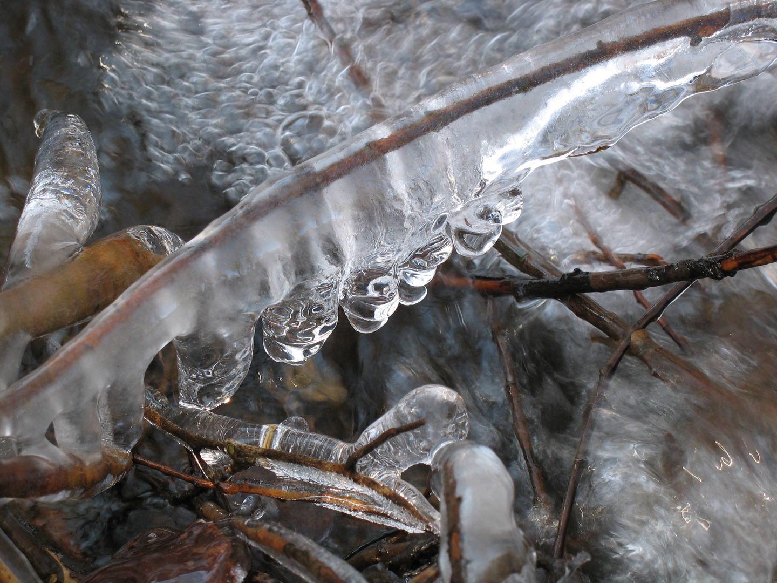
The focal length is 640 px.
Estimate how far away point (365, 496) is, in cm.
30.6
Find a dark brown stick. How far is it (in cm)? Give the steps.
Location: (266, 452)
Opposite edges: (147, 418), (424, 517)
Size in pixels = √((424 − 147)² + (517 − 418)²) = 294 px
True size ≈ 15.0 cm
Depth = focal length × true size / size in pixels = 640 × 15.0 / 294 = 32.7 cm
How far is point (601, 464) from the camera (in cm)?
36.6
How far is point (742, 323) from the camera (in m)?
0.42
